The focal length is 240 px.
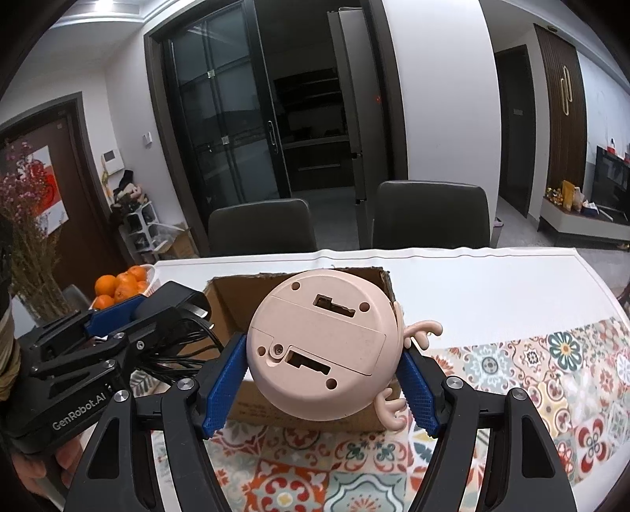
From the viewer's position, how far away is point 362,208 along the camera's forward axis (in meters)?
1.649

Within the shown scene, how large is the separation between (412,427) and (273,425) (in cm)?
17.7

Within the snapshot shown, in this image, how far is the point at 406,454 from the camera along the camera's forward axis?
0.215m

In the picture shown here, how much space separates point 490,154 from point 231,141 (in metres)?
1.580

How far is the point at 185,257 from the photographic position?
5.504ft

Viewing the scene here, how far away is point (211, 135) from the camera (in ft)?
4.353

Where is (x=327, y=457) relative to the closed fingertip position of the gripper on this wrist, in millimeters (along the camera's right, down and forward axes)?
(10, 188, 102)

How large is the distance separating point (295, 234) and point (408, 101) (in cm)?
96.1

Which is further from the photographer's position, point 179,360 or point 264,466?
point 264,466

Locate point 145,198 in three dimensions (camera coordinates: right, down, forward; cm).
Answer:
(-138.1, -57.9, 150.8)

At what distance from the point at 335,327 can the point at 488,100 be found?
1493 mm

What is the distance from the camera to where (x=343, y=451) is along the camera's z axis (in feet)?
0.769

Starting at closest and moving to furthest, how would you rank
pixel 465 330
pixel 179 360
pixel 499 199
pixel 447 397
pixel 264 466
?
pixel 447 397 → pixel 179 360 → pixel 264 466 → pixel 465 330 → pixel 499 199

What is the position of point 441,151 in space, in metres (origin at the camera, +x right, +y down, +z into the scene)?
(0.658, -0.646, 1.069)

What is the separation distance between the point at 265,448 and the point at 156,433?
0.633 ft

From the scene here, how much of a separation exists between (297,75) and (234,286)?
11.083 feet

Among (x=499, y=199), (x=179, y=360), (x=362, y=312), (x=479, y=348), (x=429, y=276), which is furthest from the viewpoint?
(x=499, y=199)

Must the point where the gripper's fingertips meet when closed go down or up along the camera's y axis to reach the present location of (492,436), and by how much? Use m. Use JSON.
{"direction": "down", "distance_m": 0.024}

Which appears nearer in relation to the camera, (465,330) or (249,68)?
(465,330)

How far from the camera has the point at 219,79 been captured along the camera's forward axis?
1.080 m

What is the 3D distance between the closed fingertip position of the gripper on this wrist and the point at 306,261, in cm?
47.0

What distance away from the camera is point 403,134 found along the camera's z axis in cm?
106.8

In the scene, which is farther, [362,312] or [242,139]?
[242,139]

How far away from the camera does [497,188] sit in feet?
3.608

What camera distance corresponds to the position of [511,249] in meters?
0.486

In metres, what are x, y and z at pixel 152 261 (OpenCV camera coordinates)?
(-1.349, -0.079, 1.634)

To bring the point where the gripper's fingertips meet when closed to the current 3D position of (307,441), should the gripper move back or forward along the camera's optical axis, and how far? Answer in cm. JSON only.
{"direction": "forward", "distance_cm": 12.3}
